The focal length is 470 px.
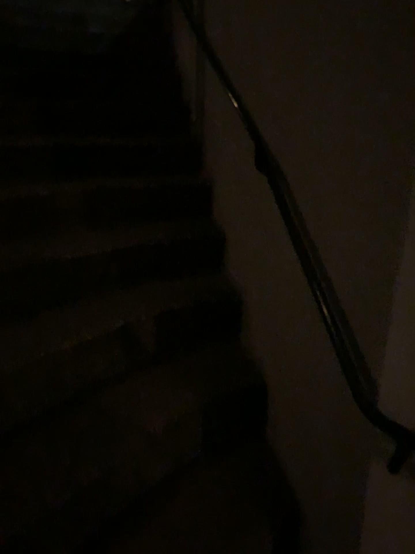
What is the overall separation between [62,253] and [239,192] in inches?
27.9

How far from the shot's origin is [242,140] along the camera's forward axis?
180 centimetres

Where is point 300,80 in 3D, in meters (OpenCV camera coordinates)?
(0.24, -0.48, 1.17)

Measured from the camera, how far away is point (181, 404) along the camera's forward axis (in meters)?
1.45

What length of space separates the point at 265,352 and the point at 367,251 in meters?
0.72

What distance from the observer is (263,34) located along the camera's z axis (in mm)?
1437

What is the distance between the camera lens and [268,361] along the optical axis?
152cm

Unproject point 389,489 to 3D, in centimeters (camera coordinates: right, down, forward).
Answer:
(36, 43, 91)

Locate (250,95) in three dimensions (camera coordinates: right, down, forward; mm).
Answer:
(151, -600, 1595)

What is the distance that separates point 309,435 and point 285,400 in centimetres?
19

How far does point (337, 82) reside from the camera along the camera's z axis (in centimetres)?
99

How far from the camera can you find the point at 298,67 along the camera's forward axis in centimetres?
118

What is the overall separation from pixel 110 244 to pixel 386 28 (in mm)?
1316

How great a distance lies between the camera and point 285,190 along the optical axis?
1296 millimetres

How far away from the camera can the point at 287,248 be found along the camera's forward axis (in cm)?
138

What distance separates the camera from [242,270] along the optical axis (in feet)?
5.84

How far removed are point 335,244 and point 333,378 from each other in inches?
12.2
